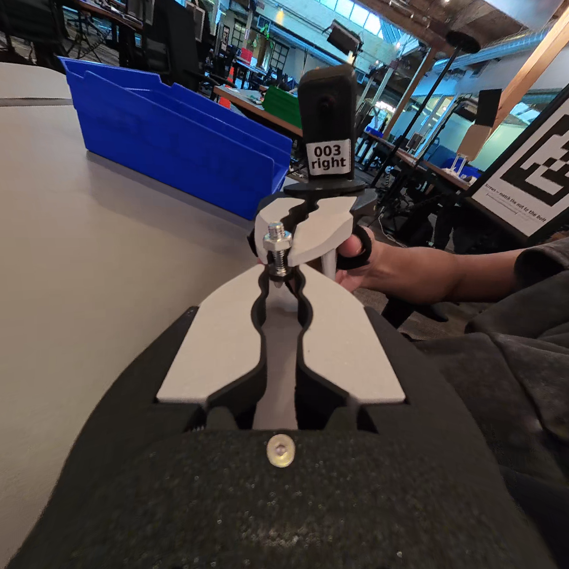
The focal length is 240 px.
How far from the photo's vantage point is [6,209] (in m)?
0.224

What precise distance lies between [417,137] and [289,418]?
6.050 m

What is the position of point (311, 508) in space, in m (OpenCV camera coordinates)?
(0.005, 0.039, 0.041)

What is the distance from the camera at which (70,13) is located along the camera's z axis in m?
3.260

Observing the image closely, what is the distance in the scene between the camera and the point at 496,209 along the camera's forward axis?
0.615 meters

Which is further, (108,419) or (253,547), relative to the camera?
(108,419)

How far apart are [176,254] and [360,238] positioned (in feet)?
0.653

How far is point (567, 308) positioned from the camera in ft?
0.835

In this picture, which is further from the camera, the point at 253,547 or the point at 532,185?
the point at 532,185

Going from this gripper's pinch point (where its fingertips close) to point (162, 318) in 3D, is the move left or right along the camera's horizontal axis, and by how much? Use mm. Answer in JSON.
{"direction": "left", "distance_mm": 103}

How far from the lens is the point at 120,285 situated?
0.211 metres

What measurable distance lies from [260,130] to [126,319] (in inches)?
17.70

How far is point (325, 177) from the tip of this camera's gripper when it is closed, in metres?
0.139

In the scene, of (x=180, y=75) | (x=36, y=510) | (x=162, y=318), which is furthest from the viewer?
(x=180, y=75)

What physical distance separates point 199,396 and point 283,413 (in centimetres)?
14.2

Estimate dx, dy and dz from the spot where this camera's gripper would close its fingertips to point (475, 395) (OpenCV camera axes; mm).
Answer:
(173, 110, 72)

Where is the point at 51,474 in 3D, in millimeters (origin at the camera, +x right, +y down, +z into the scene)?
(-116, 95, 119)

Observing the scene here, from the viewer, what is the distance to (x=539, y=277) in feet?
1.038

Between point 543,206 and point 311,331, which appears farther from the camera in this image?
point 543,206

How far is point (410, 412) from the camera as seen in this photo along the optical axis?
59 mm

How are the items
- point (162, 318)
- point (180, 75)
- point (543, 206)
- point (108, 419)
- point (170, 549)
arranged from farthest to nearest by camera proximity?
point (180, 75) → point (543, 206) → point (162, 318) → point (108, 419) → point (170, 549)

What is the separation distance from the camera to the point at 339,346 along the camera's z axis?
77 millimetres

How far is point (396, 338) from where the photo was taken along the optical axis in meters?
0.080

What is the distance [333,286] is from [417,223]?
3.257 m

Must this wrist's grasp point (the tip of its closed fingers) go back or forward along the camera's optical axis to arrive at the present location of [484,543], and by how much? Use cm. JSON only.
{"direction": "back", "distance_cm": 10.5}

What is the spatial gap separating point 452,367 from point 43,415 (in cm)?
31.8

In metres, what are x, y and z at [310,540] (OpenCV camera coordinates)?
(0.004, 0.041, 0.038)
